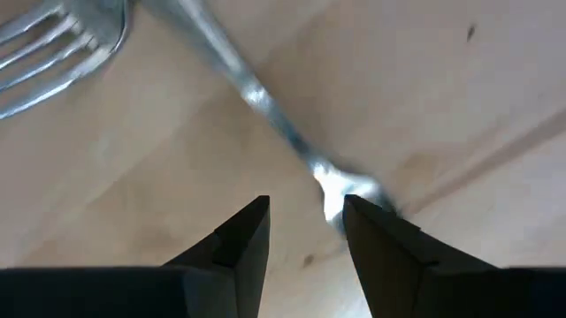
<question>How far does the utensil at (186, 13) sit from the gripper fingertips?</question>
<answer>86 mm</answer>
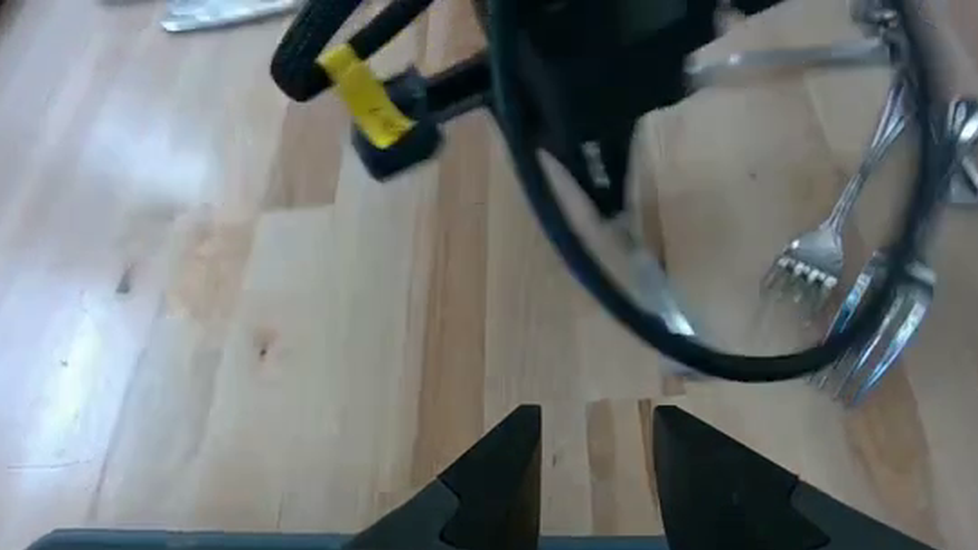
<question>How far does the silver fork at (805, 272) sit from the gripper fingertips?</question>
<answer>197 mm</answer>
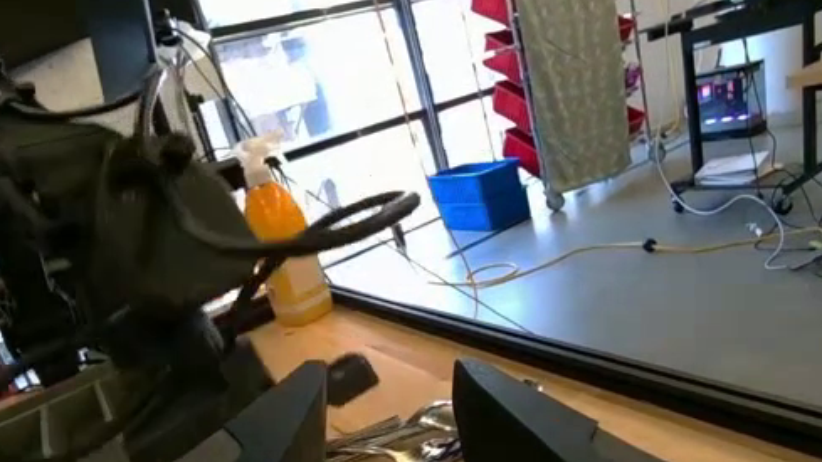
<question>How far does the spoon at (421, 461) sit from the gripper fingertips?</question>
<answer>305 mm</answer>
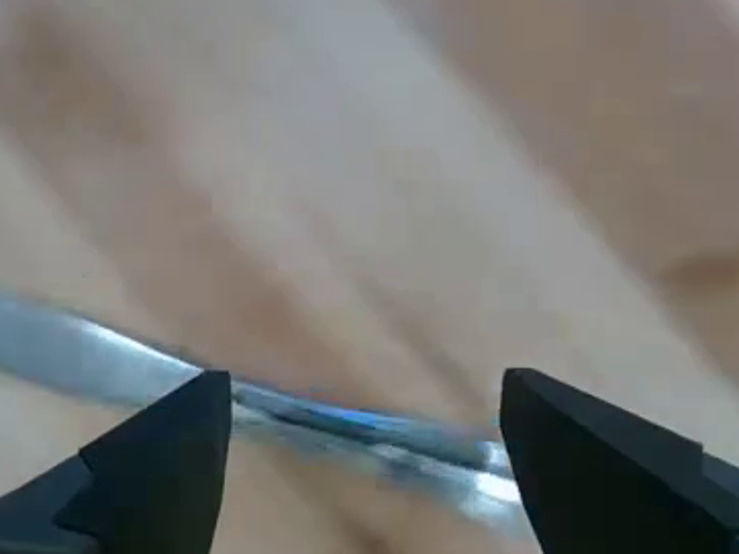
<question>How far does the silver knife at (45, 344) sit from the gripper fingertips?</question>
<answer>93 mm</answer>
